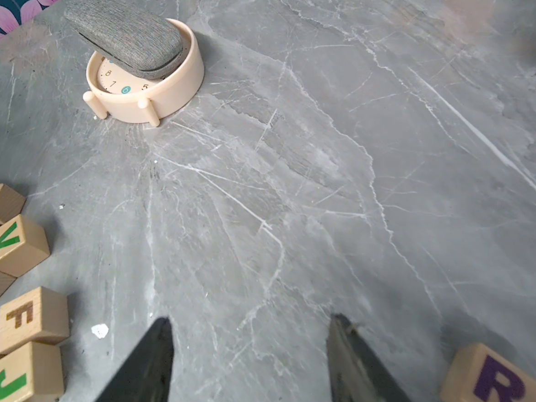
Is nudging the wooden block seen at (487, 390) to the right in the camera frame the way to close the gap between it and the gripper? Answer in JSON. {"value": "no"}
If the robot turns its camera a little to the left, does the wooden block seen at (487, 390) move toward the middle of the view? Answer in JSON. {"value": "no"}
